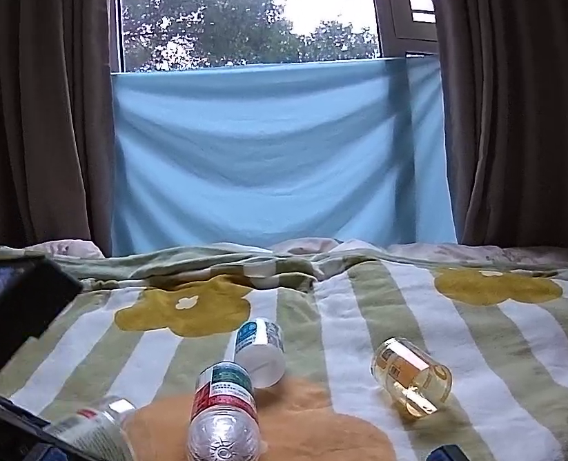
Query: Let me know the depth of pixel <193, 74>. Give it in cm. Tell me briefly.
Result: Estimated at 125.9 centimetres.
Query: How far does the amber cup located at <413, 379> sit from the striped flower blanket located at <554, 444>? Give it in cm. Tell me briefly.
Result: Around 15.8 centimetres, point to point.
Query: Pixel <193, 74> is how far from pixel <305, 194>? Give it in cm. Tell me briefly.
Result: I get 51.6 centimetres.
Query: What's the spatial distance between pixel <493, 154> and pixel <368, 219>? Give it in cm. Tell me briefly.
Result: My estimate is 44.3 centimetres.
